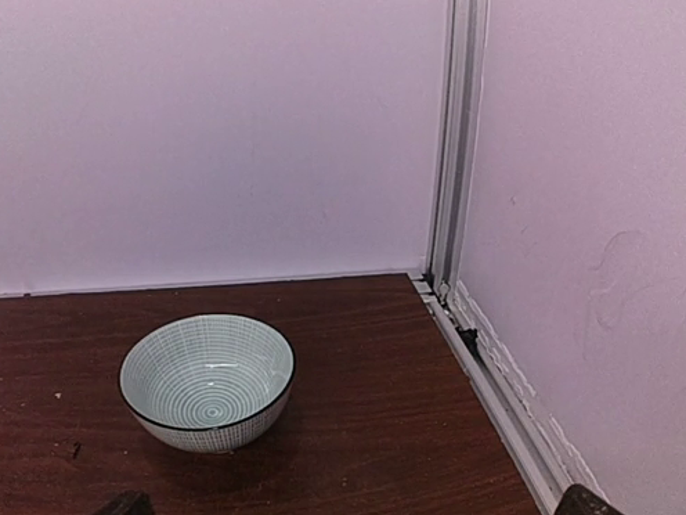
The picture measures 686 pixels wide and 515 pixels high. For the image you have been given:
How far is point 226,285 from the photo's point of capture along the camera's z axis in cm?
47.8

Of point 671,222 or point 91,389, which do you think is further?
point 91,389

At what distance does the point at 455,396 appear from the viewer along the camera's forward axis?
13.43 inches

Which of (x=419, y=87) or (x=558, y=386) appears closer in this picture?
(x=558, y=386)

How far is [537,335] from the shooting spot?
35.0 cm

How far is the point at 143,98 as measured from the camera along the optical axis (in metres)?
0.392

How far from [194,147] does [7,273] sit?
10.59 inches

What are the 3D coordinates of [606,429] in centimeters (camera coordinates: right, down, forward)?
(17.9, 11.6, 26.9)

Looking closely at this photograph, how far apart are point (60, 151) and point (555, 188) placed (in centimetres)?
44.4

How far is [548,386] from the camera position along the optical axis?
1.103ft

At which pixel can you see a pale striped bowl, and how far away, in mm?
(208, 381), 305 mm

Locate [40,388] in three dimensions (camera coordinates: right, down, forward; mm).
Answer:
(-247, 105, 318)

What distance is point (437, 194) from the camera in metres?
0.468

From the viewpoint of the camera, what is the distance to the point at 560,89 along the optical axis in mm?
298

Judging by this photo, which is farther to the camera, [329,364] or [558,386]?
[329,364]

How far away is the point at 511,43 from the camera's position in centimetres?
34.7

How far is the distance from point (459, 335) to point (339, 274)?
147mm

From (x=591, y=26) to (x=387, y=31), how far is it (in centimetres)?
19.6
